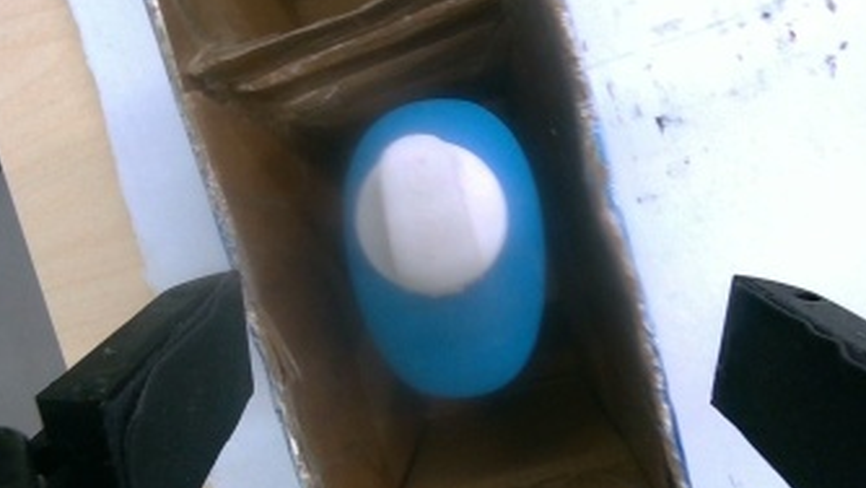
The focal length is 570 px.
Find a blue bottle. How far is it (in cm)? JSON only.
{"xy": [447, 245], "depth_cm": 11.7}
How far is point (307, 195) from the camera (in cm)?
22.0
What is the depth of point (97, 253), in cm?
35.5
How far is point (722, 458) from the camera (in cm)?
30.2
